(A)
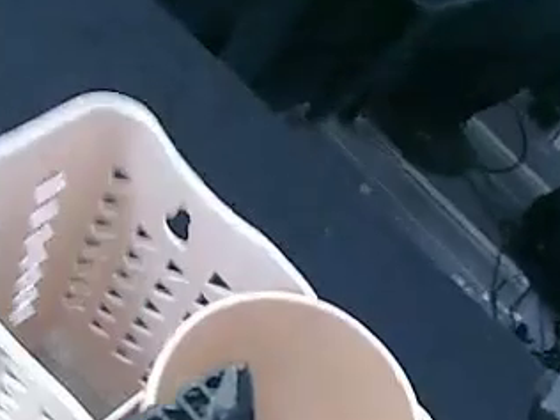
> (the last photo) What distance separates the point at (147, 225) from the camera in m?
0.281 metres
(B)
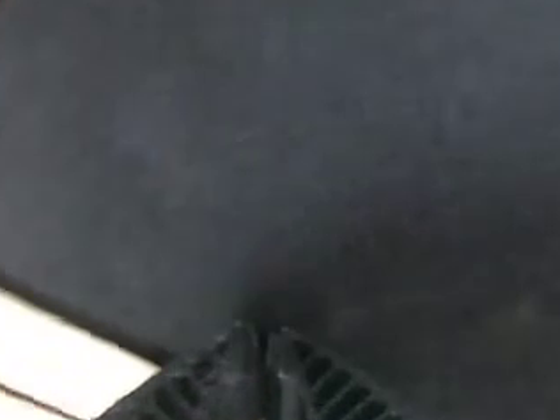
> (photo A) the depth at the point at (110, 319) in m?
0.333 metres
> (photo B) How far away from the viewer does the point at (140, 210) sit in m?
0.111 metres
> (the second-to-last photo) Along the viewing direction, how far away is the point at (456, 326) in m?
0.430 metres
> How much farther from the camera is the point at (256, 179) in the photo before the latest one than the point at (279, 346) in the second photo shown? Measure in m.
0.318 metres
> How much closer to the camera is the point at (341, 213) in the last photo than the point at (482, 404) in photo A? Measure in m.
0.304 metres
